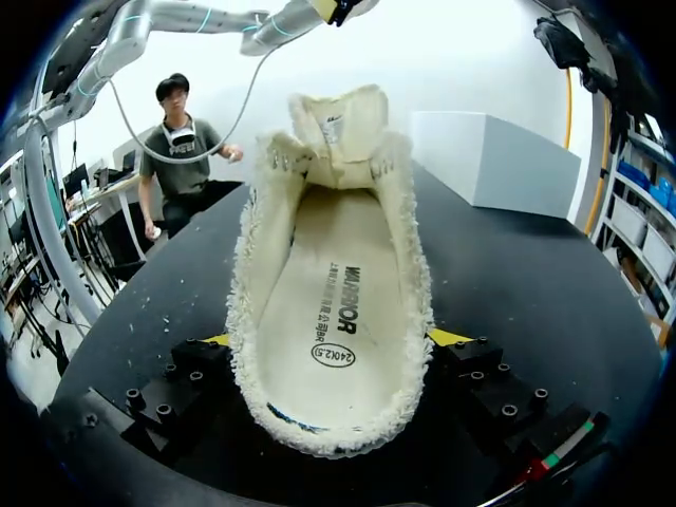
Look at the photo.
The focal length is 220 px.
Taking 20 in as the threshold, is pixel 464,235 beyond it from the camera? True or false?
false

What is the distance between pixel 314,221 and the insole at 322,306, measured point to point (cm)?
around 7.8 cm

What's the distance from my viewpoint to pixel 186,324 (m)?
around 0.119 m

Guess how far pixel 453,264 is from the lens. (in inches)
around 6.9 in

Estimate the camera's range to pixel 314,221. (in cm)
around 16.7 cm

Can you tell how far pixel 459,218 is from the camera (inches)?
around 10.0 in

